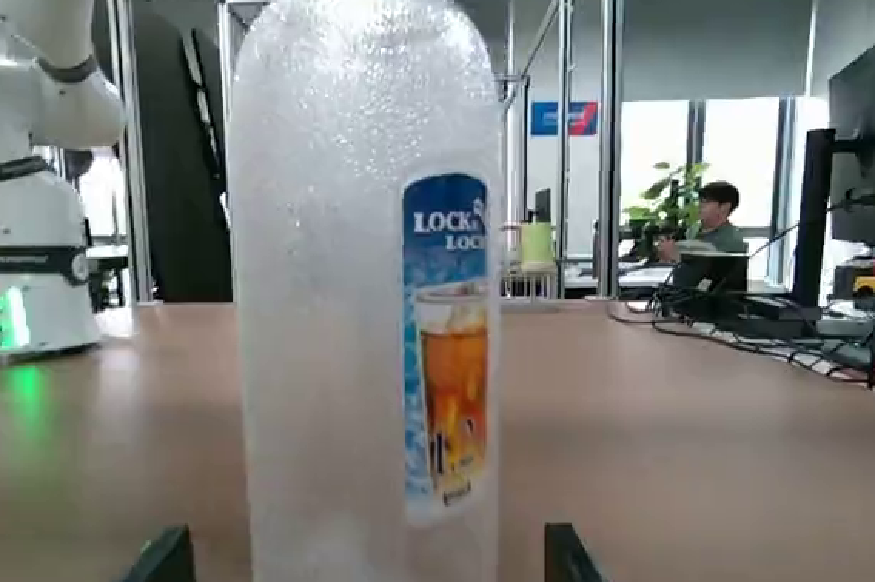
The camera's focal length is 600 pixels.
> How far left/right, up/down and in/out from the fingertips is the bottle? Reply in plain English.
0.2 cm left, 5.3 cm up and 2.0 cm forward, relative to the hand.
